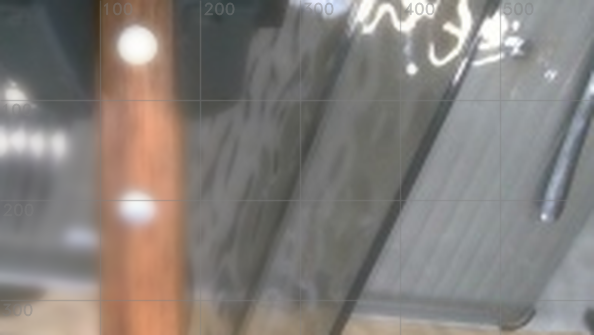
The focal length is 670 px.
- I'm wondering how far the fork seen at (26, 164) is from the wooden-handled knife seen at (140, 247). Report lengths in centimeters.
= 14.2
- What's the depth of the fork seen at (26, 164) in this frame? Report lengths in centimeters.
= 21.7
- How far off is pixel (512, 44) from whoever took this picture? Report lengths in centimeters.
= 25.2
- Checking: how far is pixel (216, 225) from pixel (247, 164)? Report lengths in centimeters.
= 2.6
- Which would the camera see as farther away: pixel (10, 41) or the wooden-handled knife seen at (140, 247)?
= wooden-handled knife seen at (140, 247)
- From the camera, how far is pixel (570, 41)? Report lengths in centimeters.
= 25.9
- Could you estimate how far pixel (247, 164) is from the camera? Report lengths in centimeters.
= 18.7
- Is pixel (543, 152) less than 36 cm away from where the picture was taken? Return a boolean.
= True
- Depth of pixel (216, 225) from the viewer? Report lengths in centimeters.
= 20.2
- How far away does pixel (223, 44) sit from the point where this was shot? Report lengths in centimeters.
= 7.6
